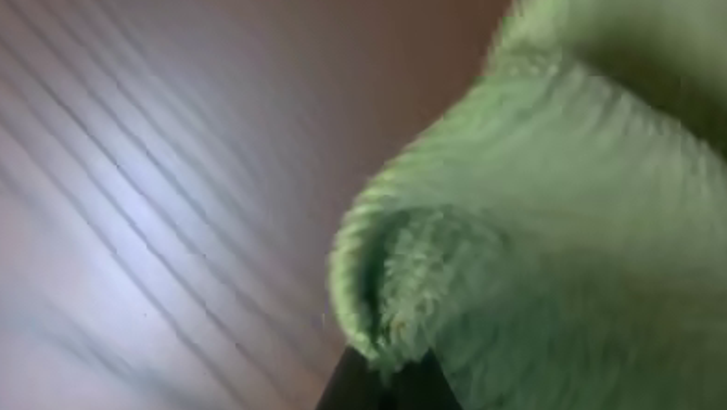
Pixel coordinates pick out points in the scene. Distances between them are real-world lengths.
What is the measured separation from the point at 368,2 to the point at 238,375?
0.104 metres

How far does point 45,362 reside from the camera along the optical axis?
172 mm

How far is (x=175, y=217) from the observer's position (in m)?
0.159

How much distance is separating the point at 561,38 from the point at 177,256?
11.2cm

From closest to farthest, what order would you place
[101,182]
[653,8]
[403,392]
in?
1. [403,392]
2. [653,8]
3. [101,182]

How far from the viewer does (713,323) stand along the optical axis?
0.145 meters

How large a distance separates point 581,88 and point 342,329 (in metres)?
0.085

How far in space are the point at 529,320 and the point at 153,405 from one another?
0.105m

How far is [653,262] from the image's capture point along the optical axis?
14.3 cm

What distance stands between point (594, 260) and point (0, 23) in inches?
6.34

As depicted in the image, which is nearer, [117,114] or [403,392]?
[403,392]

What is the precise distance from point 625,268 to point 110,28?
0.462 feet

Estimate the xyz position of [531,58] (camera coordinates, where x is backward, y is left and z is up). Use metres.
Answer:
(-0.140, -0.040, 0.035)

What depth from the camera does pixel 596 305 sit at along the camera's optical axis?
0.146 meters

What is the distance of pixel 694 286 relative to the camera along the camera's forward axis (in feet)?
0.471

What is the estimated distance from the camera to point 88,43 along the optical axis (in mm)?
152

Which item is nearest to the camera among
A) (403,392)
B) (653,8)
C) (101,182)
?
(403,392)

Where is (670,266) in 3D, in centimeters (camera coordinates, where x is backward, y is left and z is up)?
(-14.3, -7.4, -1.5)

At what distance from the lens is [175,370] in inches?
6.61

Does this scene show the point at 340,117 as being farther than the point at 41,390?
No

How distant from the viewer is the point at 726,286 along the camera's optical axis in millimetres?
143

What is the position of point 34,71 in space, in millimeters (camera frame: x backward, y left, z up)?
(-155, 85, 35)

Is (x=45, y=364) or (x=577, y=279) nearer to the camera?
(x=577, y=279)
